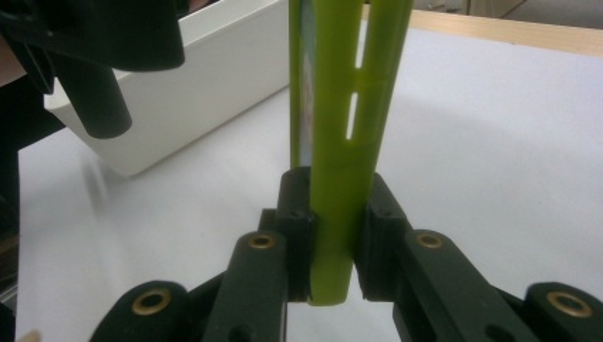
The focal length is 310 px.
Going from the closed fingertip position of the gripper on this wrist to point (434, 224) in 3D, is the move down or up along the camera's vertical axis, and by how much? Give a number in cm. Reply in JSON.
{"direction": "down", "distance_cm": 2.9}

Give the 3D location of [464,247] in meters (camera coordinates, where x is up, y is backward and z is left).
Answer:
(-0.047, -0.188, -0.100)

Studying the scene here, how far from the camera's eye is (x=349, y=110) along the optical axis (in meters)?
0.067

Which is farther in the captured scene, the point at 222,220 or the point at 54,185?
the point at 54,185

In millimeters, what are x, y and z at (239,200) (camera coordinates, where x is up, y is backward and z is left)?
(-25, -263, 52)

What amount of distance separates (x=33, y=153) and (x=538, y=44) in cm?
64.5

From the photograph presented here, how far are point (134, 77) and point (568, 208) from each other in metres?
0.339

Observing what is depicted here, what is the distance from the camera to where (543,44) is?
33.9cm

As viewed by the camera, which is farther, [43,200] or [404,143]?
[43,200]

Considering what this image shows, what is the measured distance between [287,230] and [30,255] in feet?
1.045

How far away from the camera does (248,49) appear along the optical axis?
1.042 ft

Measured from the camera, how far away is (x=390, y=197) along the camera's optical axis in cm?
8.5

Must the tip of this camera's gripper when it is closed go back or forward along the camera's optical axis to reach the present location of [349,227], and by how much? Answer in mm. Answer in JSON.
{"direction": "back", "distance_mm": 28}

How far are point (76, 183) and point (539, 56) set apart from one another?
0.501 meters

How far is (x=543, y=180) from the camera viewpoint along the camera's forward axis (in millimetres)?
206

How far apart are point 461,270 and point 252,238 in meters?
0.044

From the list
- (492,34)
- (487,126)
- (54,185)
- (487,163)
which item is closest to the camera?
(487,163)

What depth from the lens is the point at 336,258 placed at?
8.9 centimetres

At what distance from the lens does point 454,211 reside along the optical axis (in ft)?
0.678

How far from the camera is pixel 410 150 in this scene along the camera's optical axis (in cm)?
25.5

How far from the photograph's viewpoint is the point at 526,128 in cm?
24.0

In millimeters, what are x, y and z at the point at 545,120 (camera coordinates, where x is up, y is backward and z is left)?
(40, -242, -193)

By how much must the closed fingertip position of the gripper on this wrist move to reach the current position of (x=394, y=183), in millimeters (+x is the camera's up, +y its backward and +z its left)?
(-3, -123, -62)

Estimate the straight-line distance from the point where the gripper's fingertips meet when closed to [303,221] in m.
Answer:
0.037

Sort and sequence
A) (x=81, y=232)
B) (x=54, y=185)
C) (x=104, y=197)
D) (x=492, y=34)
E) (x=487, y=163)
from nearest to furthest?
(x=487, y=163) < (x=81, y=232) < (x=104, y=197) < (x=54, y=185) < (x=492, y=34)

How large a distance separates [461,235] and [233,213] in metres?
0.168

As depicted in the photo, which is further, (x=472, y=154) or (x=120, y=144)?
(x=120, y=144)
